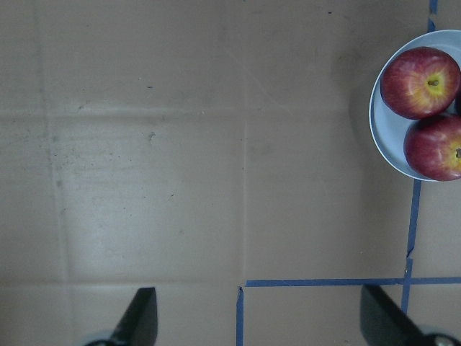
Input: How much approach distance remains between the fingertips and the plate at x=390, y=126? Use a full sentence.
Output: Along the tool axis, the plate at x=390, y=126 sits beyond the tool tip by 28.1 cm.
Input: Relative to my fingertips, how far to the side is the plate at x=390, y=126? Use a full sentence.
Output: Laterally, the plate at x=390, y=126 lies away from the gripper tips by 19.0 cm right.
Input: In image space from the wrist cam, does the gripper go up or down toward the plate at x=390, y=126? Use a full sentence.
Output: To line up on the plate at x=390, y=126, the camera view shows the gripper should go up.
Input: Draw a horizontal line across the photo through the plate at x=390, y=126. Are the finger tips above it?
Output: No.
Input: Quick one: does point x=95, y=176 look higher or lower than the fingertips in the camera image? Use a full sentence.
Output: In the camera image, point x=95, y=176 appears higher than the fingertips.
